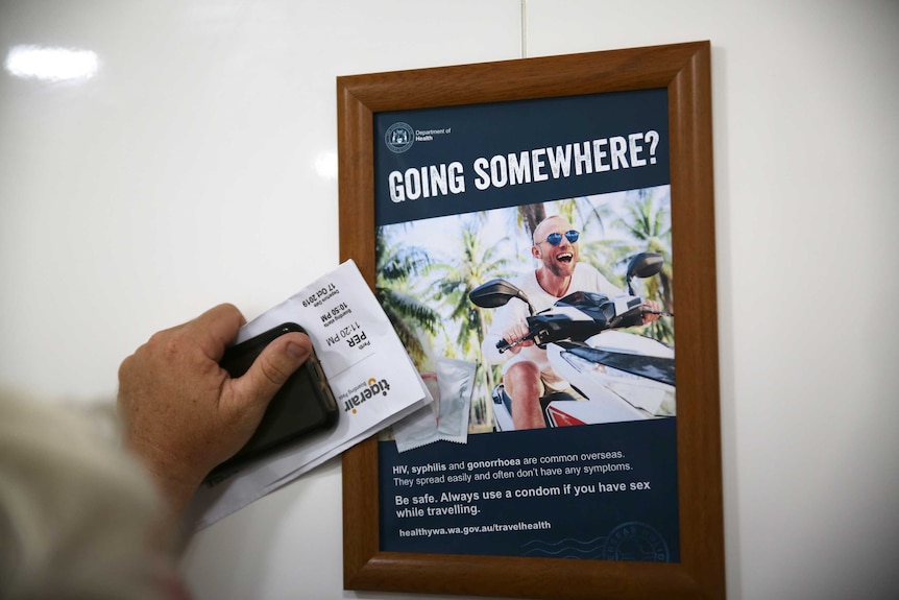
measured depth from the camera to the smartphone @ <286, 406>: 0.491 m
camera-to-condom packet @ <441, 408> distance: 0.489 m
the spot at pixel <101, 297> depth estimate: 0.538 m
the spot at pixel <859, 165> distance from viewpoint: 0.460 m
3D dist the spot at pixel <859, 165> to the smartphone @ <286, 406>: 0.354 m
